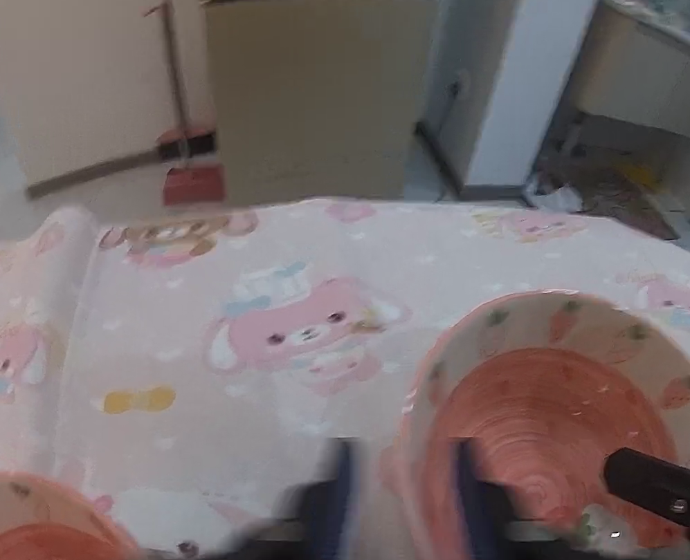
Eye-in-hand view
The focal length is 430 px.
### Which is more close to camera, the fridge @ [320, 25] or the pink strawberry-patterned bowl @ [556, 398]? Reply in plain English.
The nearer one is the pink strawberry-patterned bowl.

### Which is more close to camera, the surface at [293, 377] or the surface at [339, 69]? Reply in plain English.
The nearer one is the surface at [293, 377].

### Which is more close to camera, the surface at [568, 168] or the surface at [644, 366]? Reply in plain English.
The nearer one is the surface at [644, 366].

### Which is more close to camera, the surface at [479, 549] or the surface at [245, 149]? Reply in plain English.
The nearer one is the surface at [479, 549].

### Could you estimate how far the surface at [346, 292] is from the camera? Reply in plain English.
8.0 in or so.

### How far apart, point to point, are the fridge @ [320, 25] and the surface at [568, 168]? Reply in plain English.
Looks like 51.5 in.

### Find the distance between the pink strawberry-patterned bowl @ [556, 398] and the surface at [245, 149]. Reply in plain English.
roughly 40.6 in

